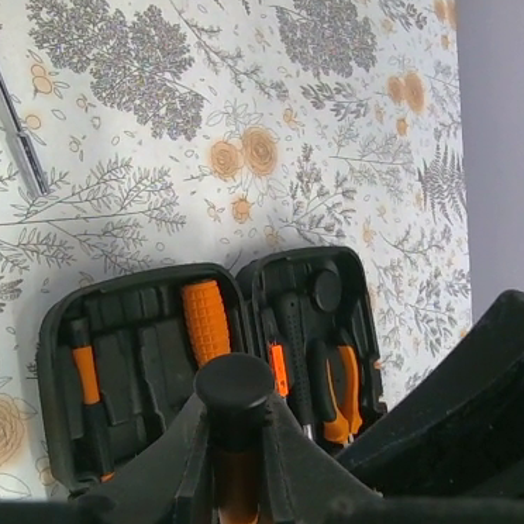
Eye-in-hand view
- Right or left: which way to slide the gripper toward the small screwdriver seen at (19, 145)?
- It's left for the small screwdriver seen at (19, 145).
- Right or left: which way to slide the gripper toward the tool case seen at (295, 307)?
- It's right for the tool case seen at (295, 307).
